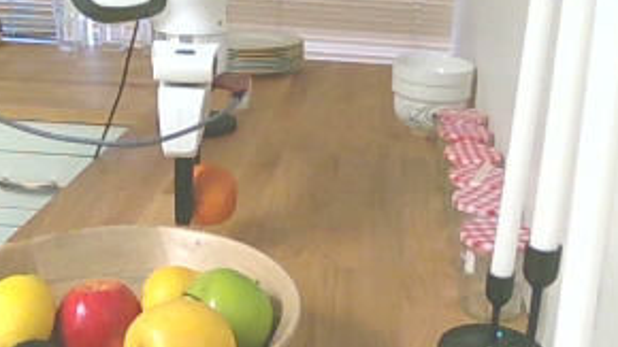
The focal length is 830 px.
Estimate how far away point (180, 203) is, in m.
0.967
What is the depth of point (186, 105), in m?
0.878
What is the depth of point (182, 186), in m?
0.957
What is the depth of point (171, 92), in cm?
87.9
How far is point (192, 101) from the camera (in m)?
0.878
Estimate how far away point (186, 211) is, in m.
0.972
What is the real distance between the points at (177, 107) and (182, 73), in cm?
3.6
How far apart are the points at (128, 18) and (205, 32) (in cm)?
8.3
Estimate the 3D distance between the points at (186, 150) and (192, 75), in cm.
8.0
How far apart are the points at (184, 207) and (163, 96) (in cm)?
15.4
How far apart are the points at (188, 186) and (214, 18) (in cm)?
19.5
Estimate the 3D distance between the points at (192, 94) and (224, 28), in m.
0.100
